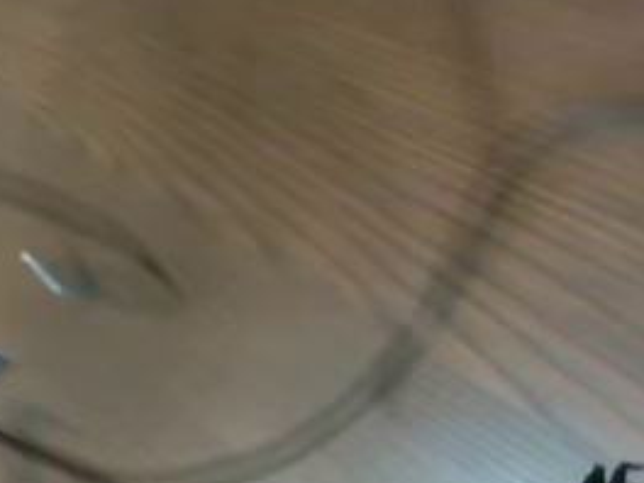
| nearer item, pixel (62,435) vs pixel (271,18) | Pixel (271,18) |
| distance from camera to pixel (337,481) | 41 centimetres |
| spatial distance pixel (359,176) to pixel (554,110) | 11 centimetres |
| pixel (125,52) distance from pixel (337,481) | 34 centimetres |
